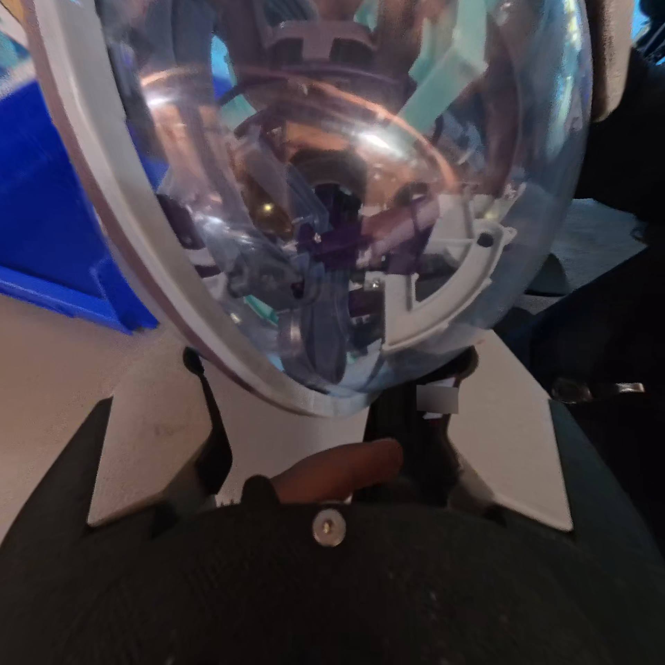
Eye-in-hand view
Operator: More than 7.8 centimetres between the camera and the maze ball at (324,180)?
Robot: No
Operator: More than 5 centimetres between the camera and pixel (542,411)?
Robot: Yes
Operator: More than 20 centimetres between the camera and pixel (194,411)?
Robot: No
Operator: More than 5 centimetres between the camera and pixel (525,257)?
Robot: Yes
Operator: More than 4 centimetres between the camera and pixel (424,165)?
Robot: Yes
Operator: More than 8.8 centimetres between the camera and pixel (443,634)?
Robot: No
